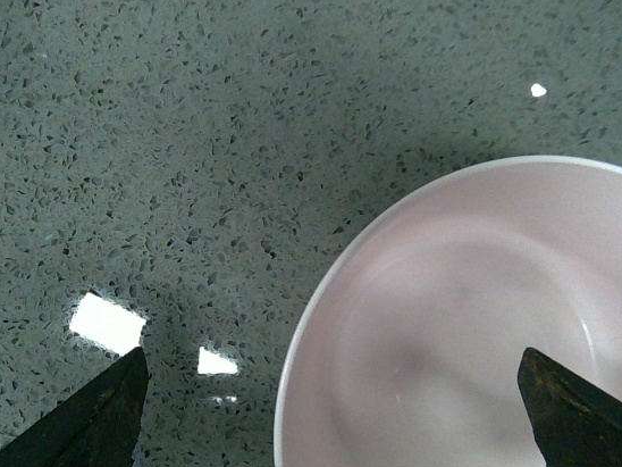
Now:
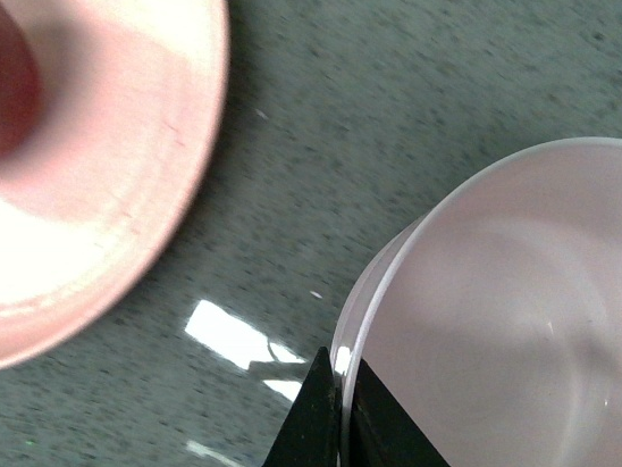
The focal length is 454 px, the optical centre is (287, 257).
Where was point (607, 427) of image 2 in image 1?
[320, 326]
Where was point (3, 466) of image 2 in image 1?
out of view
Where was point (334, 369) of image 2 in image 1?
on the gripper
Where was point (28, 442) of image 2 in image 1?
out of view
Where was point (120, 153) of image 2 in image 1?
out of view
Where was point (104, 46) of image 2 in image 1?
out of view
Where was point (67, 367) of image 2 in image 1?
out of view
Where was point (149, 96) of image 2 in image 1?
out of view
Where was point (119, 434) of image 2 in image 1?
out of view
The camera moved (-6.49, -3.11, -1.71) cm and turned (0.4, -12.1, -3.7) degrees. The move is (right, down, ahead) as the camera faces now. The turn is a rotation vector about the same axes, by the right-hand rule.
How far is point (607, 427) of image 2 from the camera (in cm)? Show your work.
In image 1: (320, 326)
Lens distortion: small
Without the rotation = (320, 326) rotated by (-0.4, 12.1, 3.7) degrees = (415, 337)
Parallax in x = 415 − 607 = -192 px
Pixels from centre = 415 − 287 = 128 px
Depth = (focal length × move right − pixels from centre × move ahead) / parallax = (454 × (-6.49) − 128 × (-1.71)) / (-192) = (-2946.46 − (-218.88)) / (-192) = -2727.58 / (-192) = 14.2 cm
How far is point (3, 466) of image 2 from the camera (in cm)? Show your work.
In image 1: out of view, so can't triangulate
Depth by eye ≈ 18.3 cm
